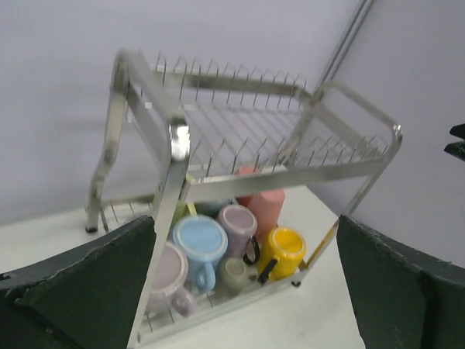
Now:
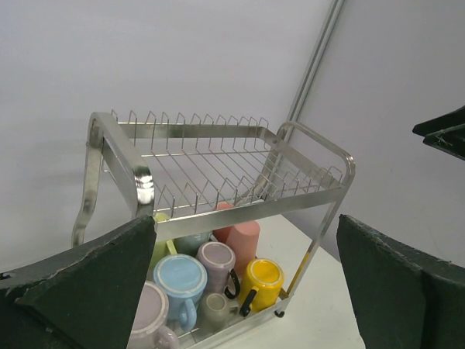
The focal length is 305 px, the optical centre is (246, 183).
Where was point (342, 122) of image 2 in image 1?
[382, 89]
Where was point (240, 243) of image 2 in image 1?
[263, 209]
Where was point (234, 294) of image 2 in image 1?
[253, 260]
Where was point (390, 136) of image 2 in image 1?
[434, 109]
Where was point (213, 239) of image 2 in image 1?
[235, 202]
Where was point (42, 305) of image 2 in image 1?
on the gripper
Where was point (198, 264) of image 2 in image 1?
[218, 227]
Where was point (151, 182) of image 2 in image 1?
[188, 135]
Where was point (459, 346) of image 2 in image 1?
on the gripper
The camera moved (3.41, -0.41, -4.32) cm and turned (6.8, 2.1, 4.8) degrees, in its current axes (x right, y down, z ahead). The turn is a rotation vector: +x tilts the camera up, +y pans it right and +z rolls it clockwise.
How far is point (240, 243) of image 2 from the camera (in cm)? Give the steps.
Same point in image 1: (263, 209)
Lens distortion: small
With the camera's turn undone = (263, 209) rotated by (-6.8, -2.1, -4.8) degrees = (256, 245)
Shift in x = 256 - 240 = 16 px
Pixels from centre = 256 - 246 = 10 px
Depth = (focal length * move right - pixels from centre * move ahead) / shift = (305 * 3.41 - 10 * (-4.32)) / 16 = (1040.05 - (-43.2)) / 16 = 1083.25 / 16 = 67.7 cm
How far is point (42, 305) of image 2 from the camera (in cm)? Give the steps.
Same point in image 1: it moves with the camera, so can't triangulate
Depth ≈ 6.8 cm
